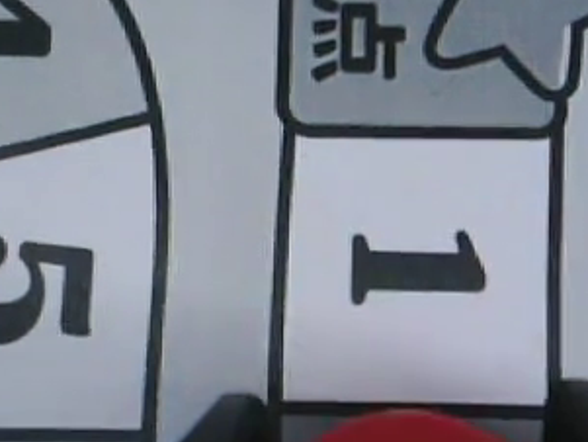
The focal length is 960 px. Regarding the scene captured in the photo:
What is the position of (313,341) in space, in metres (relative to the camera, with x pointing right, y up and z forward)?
(0.003, -0.020, 0.161)

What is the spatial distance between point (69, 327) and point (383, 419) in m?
0.080

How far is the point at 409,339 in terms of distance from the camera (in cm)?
15.9

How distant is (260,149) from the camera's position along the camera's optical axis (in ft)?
0.549

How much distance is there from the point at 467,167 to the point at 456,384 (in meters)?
0.037

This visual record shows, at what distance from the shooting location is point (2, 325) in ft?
0.547

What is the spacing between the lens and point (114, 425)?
16.2 cm

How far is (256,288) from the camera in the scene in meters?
0.163

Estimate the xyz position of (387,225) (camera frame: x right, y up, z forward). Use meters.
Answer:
(0.016, -0.001, 0.163)

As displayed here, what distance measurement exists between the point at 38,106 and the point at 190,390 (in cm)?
5.6

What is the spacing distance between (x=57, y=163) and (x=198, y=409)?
0.049m

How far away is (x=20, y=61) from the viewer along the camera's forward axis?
0.572ft

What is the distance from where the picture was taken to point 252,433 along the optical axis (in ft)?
0.348

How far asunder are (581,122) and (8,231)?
0.327 ft

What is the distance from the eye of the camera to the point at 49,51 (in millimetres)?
174

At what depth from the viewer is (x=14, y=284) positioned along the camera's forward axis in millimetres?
168

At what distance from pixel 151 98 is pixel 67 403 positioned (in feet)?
0.176

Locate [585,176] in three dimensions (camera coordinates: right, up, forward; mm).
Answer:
(49, 7, 160)
